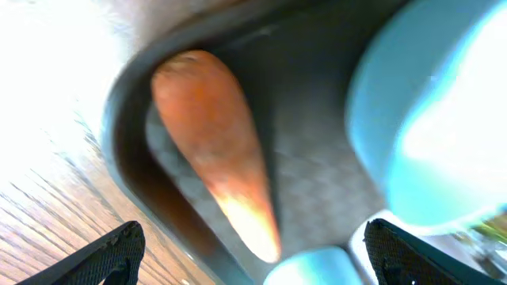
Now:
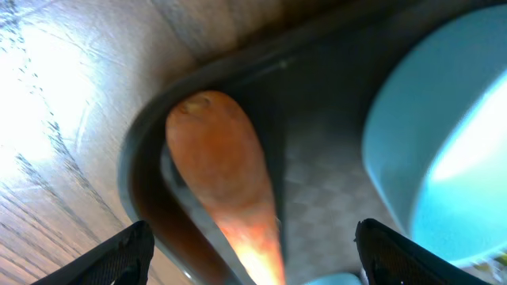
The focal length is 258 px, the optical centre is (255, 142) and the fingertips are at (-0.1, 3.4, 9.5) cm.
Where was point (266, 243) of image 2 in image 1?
[260, 200]
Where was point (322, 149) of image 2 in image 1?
[308, 119]
